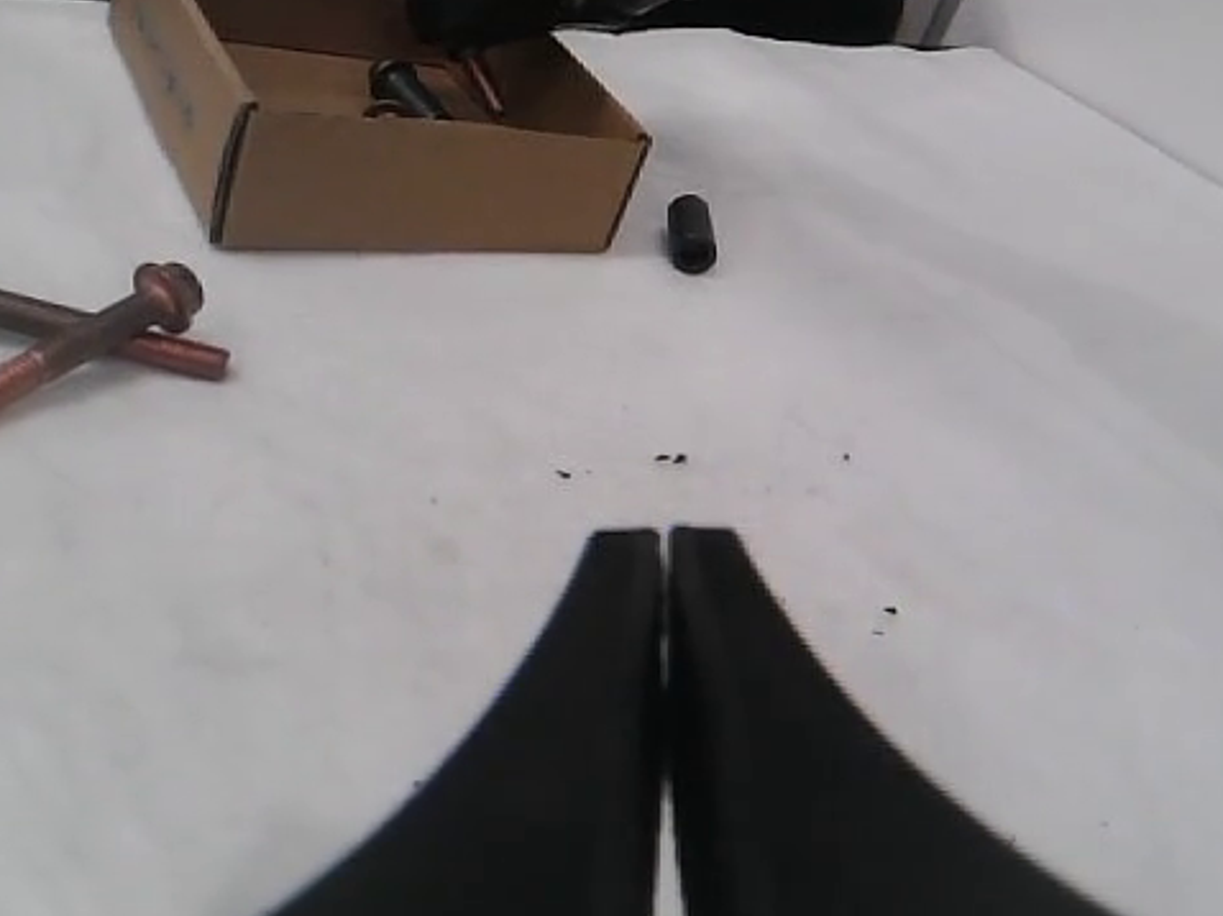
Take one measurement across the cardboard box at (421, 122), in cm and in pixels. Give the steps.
Real size ≈ 18.6 cm
Endpoints: (126, 62), (637, 166)
Apparent size = √((637 − 126)² + (166 − 62)²) = 521 px
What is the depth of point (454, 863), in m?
0.066
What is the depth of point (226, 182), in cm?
38.0
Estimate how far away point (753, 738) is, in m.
0.080
